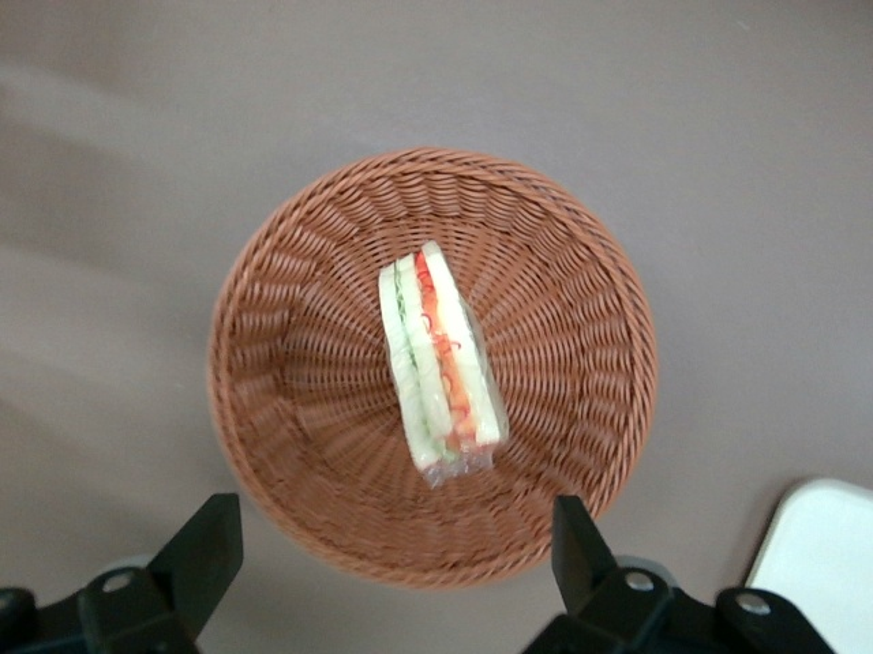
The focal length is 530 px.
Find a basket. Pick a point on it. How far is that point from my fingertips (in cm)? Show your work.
Where the fingertips would meet: pixel (401, 503), depth ≈ 16.3 cm
Basket: pixel (306, 271), depth ≈ 37.3 cm
Ahead = object depth − fingertip depth = 37.3 − 16.3 = 21.0 cm
Right of the fingertips ≈ -8.2 cm
Down from the fingertips ≈ -9.6 cm
Straight-line distance = √(ahead² + right² + down²) = √(21.0² + (-8.2)² + (-9.6)²) = 24.5 cm
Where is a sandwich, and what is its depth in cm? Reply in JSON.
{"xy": [439, 364], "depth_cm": 29.4}
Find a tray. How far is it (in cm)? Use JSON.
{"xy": [825, 566], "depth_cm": 41.8}
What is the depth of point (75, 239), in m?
0.385
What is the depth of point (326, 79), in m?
0.373
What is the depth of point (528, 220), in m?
0.349
